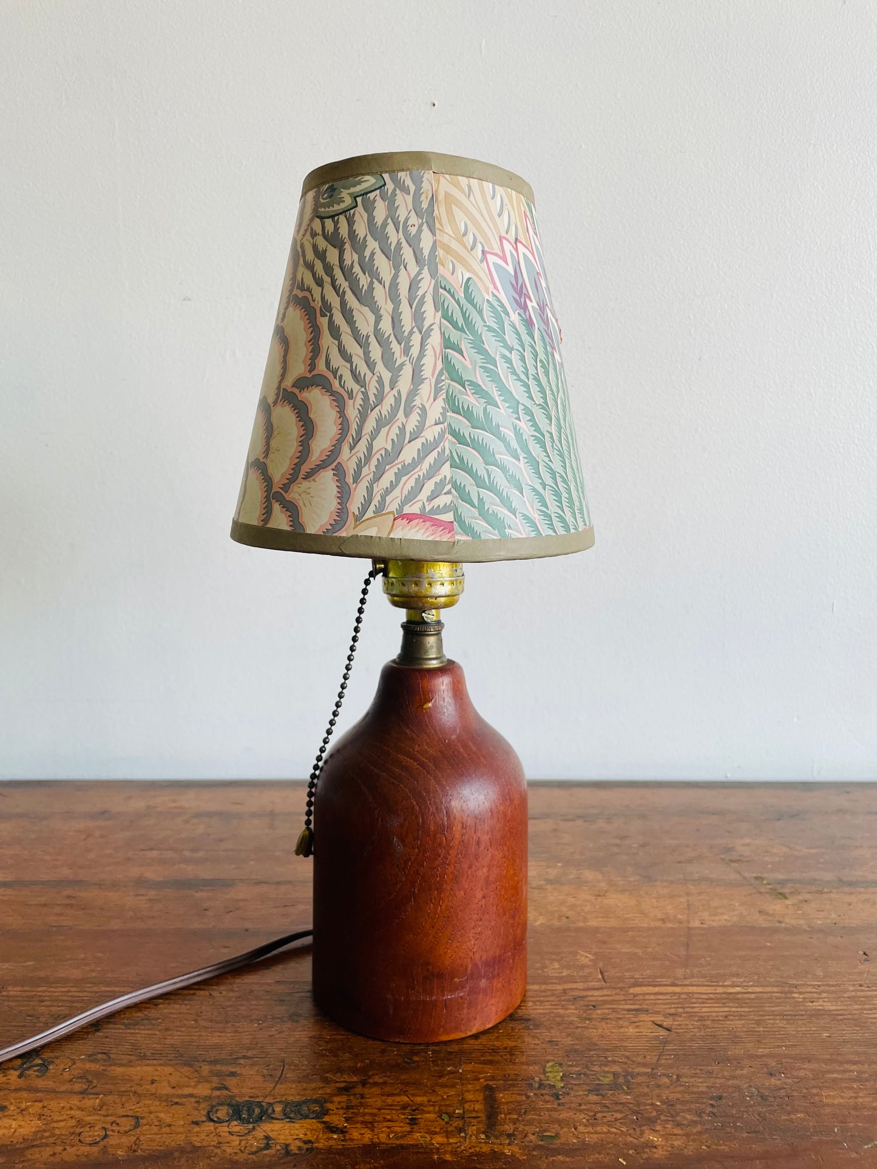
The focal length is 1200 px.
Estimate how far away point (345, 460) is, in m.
0.460
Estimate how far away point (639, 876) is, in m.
0.665
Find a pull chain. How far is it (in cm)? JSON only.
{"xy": [326, 736], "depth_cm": 54.0}
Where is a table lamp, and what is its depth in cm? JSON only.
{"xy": [421, 503], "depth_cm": 45.3}
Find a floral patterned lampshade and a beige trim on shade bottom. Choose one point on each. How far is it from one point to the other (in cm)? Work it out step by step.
Floral patterned lampshade: pixel (414, 373), depth ≈ 45.7 cm
Beige trim on shade bottom: pixel (414, 547), depth ≈ 45.1 cm
Difference across the image ≈ 6.6 cm
Depth difference = 45.7 − 45.1 = 0.6 cm
Distance = √(difference across the image² + depth difference²) = √(6.6² + 0.6²) = 6.6 cm
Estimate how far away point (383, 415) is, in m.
0.457
